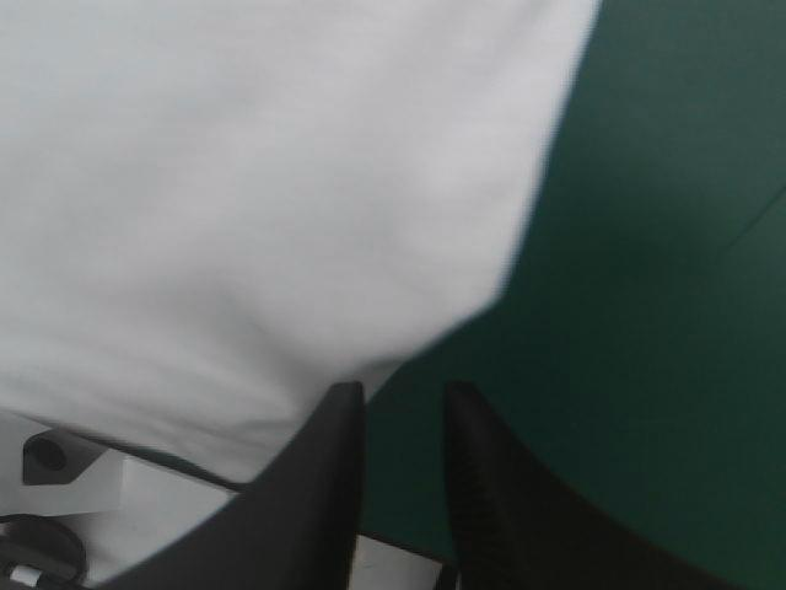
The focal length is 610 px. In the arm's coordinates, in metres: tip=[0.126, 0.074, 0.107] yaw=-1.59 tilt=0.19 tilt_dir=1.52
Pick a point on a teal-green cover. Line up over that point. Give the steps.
Teal-green cover: at (629, 353)
Going straight down, the gripper lands at: (423, 346)
Offset right in the picture ≈ 0.049 m
Offset up in the picture ≈ 0.003 m
Picture right, in the arm's axes = (cos(yaw), sin(yaw)) = (cos(-1.59), sin(-1.59)) = (-0.019, -1.000)
Picture up, in the arm's axes = (-sin(yaw), cos(yaw)) = (1.000, -0.019)
Move = offset right * picture right + offset up * picture up = 0.049 * (-0.019, -1.000) + 0.003 * (1.000, -0.019) = (0.002, -0.049) m
Target = tip + move = (0.126, 0.074) + (0.002, -0.049) = (0.128, 0.025) m
Distance to move = sqrt(0.002^2 + (-0.049)^2) = 0.049 m
Already lined up (within 0.02 m)? 0.049 >= 0.02, so no
